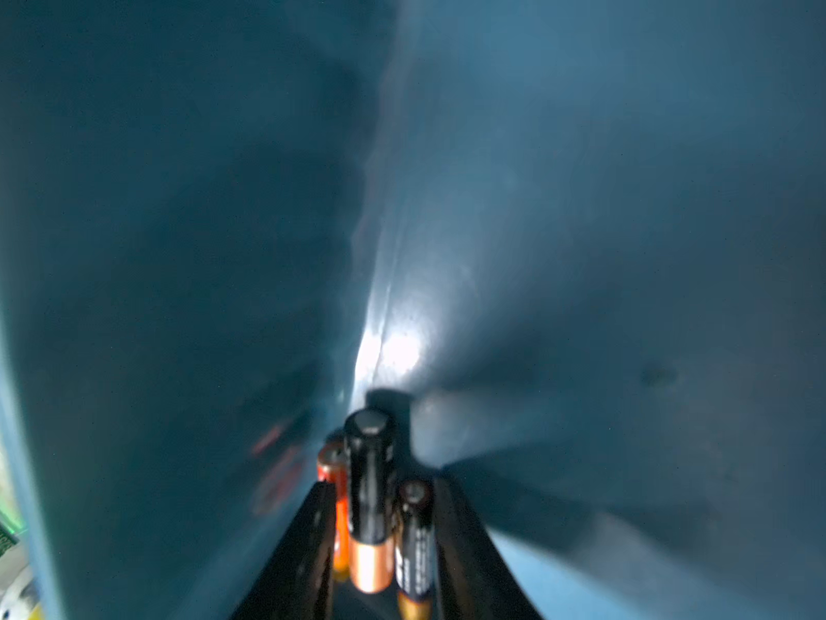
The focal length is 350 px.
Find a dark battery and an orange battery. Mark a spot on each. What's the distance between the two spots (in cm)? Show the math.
Dark battery: pixel (370, 429), depth ≈ 9.0 cm
Orange battery: pixel (333, 468), depth ≈ 9.8 cm
Offset across the image ≈ 1.7 cm
Depth offset = 9.8 − 9.0 = 0.8 cm
Distance = √(offset across the image² + depth offset²) = √(1.7² + 0.8²) = 1.9 cm
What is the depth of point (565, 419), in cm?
7.7
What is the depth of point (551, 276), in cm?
6.8
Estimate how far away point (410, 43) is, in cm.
6.3
